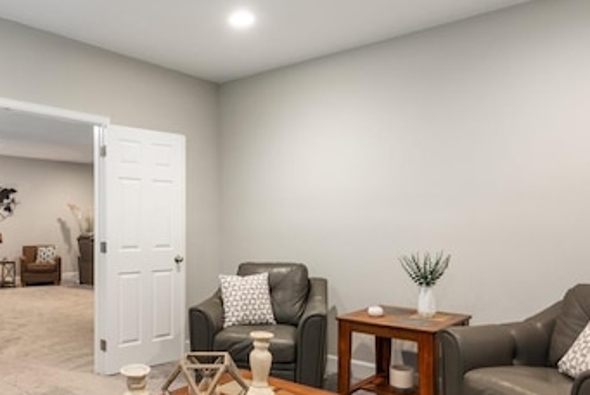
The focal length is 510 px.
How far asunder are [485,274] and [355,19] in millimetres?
1952

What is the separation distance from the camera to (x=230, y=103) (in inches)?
198

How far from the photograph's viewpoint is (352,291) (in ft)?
13.8

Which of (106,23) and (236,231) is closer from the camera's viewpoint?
(106,23)

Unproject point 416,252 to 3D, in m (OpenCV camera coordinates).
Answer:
(0.87, 0.41, 3.90)

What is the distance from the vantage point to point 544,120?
347 cm

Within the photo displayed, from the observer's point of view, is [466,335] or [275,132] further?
[275,132]

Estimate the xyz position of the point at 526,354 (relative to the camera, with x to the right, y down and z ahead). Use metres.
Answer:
(1.26, 0.88, 2.97)

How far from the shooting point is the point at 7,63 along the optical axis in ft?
11.0

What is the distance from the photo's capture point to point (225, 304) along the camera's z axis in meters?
3.78

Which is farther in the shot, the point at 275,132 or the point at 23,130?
the point at 23,130

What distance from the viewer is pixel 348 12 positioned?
3.55 metres

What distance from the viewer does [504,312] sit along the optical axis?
3554 mm

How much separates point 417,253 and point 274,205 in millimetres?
1392

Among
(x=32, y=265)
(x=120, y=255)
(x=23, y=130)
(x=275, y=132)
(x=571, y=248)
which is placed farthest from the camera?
(x=32, y=265)

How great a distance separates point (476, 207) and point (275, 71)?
2.13m

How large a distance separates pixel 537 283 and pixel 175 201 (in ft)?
9.30

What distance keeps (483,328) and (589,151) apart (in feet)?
4.21

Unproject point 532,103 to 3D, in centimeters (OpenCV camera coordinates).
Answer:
(147, -59, 352)

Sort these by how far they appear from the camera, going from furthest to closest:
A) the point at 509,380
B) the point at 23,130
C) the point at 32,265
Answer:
the point at 32,265 > the point at 23,130 > the point at 509,380

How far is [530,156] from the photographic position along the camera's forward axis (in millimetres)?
3510

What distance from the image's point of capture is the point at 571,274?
3339 mm

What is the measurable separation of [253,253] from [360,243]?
3.70 feet
